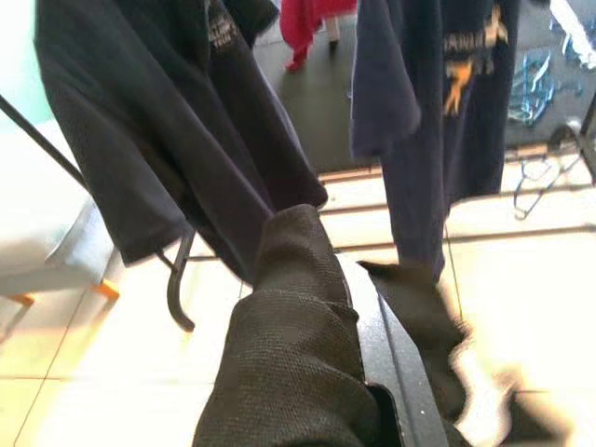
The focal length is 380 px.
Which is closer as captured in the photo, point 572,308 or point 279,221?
point 279,221

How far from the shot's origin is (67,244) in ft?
2.937

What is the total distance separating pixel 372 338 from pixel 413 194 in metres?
0.474

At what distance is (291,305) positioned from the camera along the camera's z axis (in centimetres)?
8.3

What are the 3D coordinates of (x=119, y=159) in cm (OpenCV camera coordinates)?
(-18.7, -6.2, 40.0)

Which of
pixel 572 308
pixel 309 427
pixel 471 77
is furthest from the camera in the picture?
pixel 572 308

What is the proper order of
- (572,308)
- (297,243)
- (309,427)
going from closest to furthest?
(309,427)
(297,243)
(572,308)

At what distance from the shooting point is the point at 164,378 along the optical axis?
97.8 centimetres

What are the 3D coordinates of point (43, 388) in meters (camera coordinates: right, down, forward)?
(-0.702, 0.472, 1.051)

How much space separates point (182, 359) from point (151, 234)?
0.695 meters

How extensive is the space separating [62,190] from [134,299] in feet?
1.329

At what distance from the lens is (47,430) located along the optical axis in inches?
38.63

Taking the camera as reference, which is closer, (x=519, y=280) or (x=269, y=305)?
(x=269, y=305)

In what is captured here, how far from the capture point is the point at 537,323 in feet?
2.690

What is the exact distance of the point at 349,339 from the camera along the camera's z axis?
76 mm

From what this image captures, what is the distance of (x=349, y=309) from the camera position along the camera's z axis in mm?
86

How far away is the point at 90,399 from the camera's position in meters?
1.001

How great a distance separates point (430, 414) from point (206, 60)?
1.703ft

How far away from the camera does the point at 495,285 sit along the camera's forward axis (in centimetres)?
88.8

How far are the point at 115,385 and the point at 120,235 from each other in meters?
0.788

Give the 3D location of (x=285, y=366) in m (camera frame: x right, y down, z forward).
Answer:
(-0.002, 0.027, 0.070)

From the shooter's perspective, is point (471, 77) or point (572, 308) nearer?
point (471, 77)

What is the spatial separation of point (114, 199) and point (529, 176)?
105.6cm
